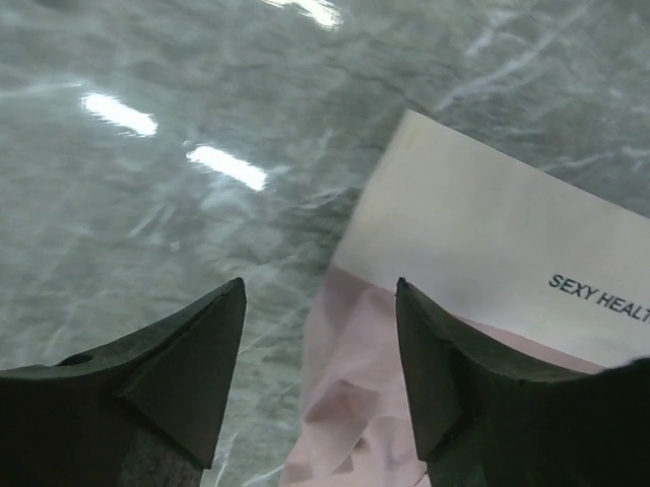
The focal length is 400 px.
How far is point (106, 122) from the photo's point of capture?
17.2 centimetres

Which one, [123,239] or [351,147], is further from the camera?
[123,239]

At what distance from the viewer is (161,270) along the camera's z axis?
0.200 metres

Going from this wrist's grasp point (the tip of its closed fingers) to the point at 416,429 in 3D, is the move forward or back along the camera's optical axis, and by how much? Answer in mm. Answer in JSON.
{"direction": "back", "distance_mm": 36}

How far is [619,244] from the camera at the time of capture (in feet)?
0.584

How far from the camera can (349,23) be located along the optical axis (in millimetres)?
151

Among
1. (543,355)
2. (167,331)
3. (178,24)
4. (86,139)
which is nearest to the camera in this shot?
(167,331)

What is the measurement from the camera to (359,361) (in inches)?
7.68

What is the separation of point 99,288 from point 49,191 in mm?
54

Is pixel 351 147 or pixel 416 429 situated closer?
pixel 416 429

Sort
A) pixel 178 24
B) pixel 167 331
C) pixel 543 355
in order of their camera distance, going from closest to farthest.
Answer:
pixel 167 331
pixel 178 24
pixel 543 355

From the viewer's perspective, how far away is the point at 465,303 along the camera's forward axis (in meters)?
0.195

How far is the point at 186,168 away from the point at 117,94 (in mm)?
41

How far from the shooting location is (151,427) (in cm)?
7.6

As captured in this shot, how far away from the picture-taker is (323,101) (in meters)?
0.163

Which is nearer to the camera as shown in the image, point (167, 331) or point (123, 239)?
point (167, 331)

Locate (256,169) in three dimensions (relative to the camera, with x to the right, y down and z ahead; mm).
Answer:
(-33, -31, 176)

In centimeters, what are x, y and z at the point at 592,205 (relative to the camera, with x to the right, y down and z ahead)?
(11.3, -1.6, 17.2)

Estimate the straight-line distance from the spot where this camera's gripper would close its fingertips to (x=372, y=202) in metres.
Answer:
0.051

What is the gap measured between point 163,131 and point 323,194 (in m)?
0.075

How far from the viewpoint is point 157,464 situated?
81mm

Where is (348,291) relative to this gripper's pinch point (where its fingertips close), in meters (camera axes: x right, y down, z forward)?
(0.013, 0.006, 0.044)

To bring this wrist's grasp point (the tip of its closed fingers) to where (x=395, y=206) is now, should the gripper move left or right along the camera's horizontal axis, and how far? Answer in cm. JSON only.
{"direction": "right", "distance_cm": 3.3}

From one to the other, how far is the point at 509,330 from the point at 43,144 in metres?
0.238

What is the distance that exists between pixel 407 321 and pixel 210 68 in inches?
4.91

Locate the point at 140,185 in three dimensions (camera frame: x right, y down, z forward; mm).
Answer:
(-88, -26, 182)

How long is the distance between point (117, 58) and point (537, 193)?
0.185 meters
